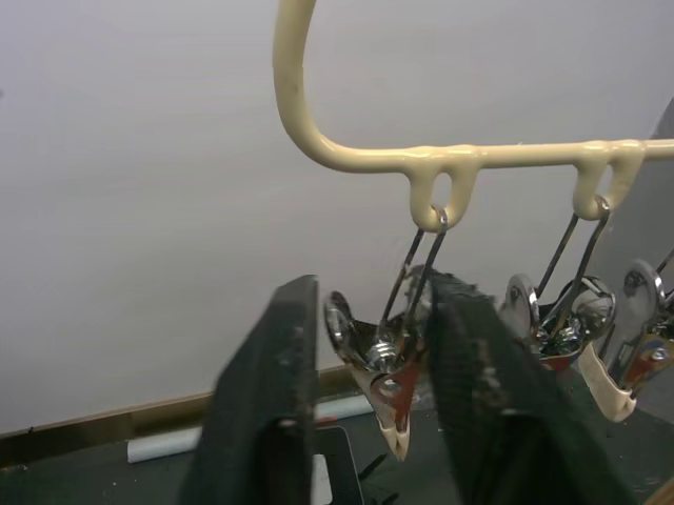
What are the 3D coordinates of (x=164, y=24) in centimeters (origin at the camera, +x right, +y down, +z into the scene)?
(-22.0, -28.9, 52.7)

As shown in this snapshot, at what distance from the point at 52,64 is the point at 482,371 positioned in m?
0.64

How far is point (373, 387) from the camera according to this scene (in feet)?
0.33

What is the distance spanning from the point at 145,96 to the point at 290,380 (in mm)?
602

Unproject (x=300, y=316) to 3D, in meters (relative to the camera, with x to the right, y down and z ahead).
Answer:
(-0.007, 0.012, 0.077)

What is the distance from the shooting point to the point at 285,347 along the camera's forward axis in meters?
0.07

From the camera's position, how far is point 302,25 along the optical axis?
0.262 ft

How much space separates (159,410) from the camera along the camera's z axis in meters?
0.88

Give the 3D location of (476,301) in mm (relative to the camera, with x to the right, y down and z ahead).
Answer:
(28, 10, 81)

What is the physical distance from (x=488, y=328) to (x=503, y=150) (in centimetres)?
5.2

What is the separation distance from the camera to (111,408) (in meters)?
0.84

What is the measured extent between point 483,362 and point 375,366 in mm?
38

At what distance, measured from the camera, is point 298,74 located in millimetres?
86

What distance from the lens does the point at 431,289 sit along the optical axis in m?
0.09

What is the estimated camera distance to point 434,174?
0.321ft

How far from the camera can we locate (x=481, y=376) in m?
0.06
